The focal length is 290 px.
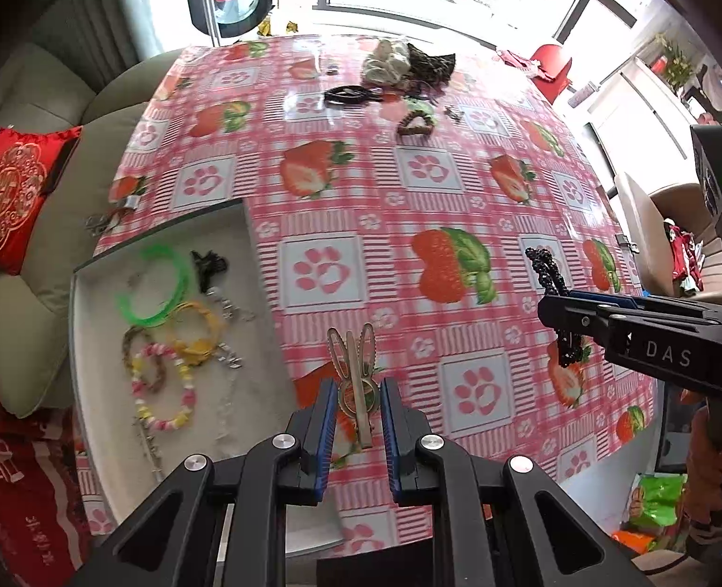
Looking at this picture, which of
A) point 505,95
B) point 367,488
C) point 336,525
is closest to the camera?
point 336,525

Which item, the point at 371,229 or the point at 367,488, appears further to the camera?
the point at 371,229

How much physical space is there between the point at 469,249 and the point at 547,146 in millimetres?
315

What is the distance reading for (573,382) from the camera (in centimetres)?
24.8

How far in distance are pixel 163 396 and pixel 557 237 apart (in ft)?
1.535

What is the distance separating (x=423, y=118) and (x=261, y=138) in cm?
20.9

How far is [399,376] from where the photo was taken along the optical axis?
234 millimetres

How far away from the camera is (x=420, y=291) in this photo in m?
0.261

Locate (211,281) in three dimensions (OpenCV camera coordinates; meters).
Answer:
(-0.133, -0.012, 0.235)

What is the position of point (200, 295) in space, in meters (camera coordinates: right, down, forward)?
(-0.141, 0.000, 0.229)

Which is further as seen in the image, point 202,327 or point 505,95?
point 505,95

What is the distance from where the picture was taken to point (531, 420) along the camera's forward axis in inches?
9.16

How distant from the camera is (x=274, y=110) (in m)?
0.323

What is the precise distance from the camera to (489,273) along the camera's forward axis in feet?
0.907

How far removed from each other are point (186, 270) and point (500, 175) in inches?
14.94

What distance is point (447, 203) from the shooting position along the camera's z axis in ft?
0.980

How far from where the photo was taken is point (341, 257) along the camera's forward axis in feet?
0.860
